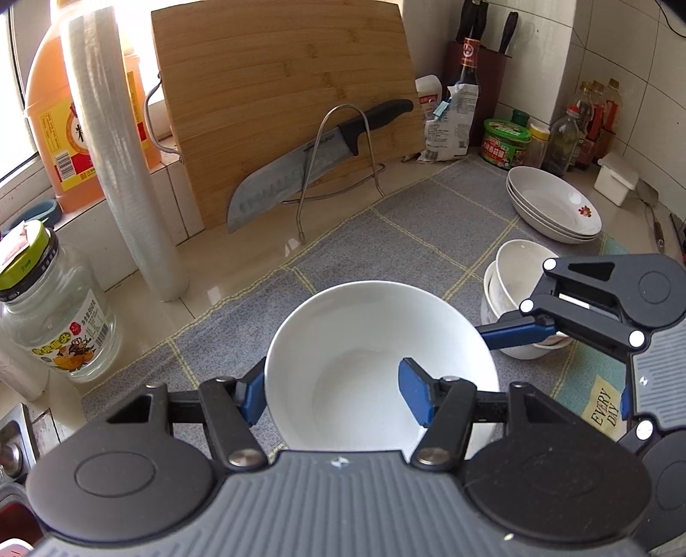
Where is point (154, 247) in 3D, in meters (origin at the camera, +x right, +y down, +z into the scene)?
(-0.177, -0.039, 0.270)

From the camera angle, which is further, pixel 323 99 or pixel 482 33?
pixel 482 33

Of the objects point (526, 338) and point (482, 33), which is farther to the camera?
point (482, 33)

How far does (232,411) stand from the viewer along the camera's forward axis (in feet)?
0.268

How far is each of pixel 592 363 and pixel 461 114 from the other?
0.464 metres

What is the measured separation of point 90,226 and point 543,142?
78.6 cm

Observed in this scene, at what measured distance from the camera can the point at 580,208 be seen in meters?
0.430

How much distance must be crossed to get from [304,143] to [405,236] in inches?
6.60

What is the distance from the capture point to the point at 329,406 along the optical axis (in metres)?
0.157

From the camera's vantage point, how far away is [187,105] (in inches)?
9.74

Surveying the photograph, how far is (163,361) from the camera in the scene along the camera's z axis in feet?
0.868

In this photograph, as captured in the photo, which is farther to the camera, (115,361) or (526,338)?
(115,361)

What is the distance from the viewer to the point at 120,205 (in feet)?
0.727

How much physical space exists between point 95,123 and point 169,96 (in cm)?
9.2

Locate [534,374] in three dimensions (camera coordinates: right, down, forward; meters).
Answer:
(0.194, 0.086, 0.267)

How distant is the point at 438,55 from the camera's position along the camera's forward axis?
51.7cm

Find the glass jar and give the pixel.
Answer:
(56, 317)

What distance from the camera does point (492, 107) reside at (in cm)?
56.4
